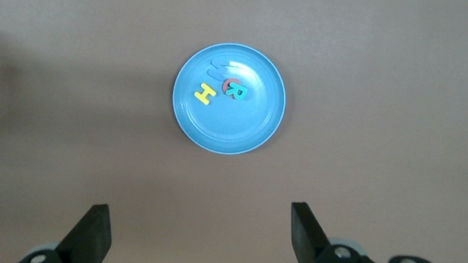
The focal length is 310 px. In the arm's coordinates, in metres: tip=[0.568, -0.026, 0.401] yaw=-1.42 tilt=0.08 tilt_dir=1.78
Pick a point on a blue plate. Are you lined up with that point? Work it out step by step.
Blue plate: at (230, 92)
Going straight down, the gripper lands at: (232, 101)
Gap right in the image ~ -0.003 m
Gap up in the image ~ 0.019 m
Image right, in the arm's axes = (cos(yaw), sin(yaw)) = (cos(-1.42), sin(-1.42)) = (0.150, -0.989)
Image up, in the arm's axes = (-sin(yaw), cos(yaw)) = (0.989, 0.150)
Move = gap right * image right + gap up * image up = -0.003 * (0.150, -0.989) + 0.019 * (0.989, 0.150) = (0.018, 0.006) m
Target = tip + move = (0.568, -0.026) + (0.018, 0.006) = (0.586, -0.020) m
Length of the move = sqrt(0.018**2 + 0.006**2) = 0.019 m
Lined up (within 0.02 m)? 0.019 < 0.02, so yes
